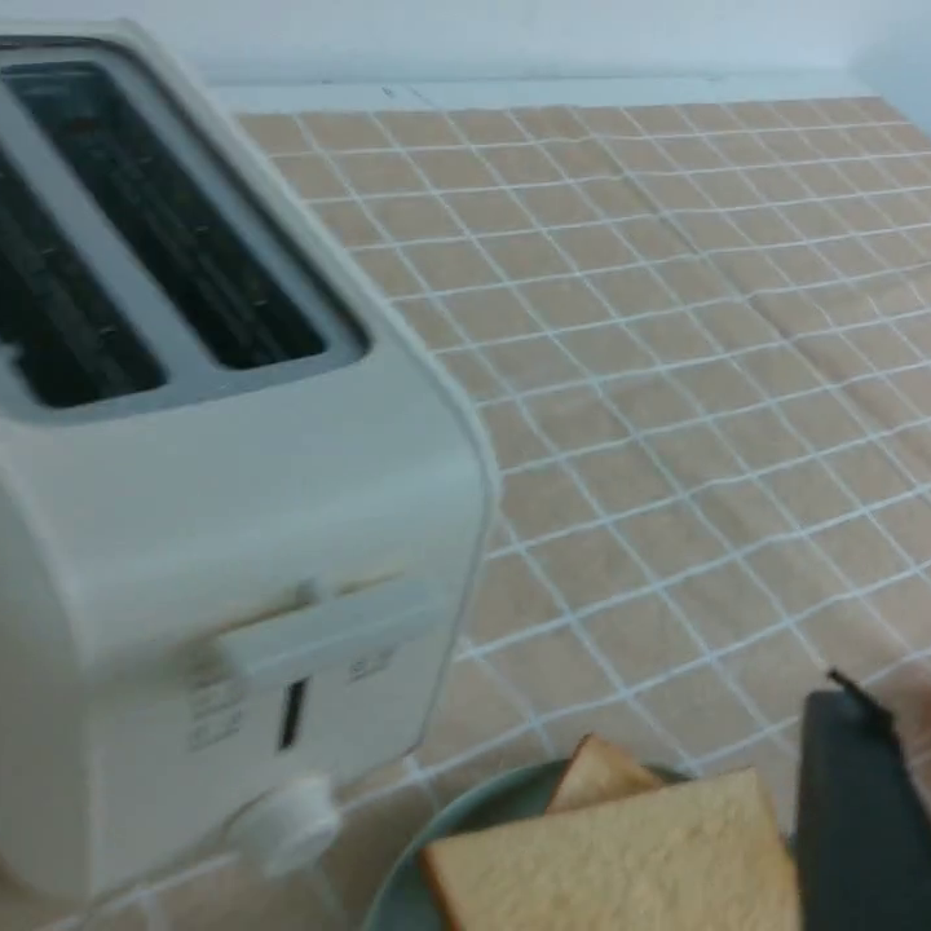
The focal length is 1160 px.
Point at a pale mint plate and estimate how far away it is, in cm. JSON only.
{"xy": [513, 797], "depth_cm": 39.8}
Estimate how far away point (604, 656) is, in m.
0.472
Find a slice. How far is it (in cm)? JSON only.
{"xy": [605, 773], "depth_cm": 38.8}
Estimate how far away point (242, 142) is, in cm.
33.5
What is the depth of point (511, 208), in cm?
67.3
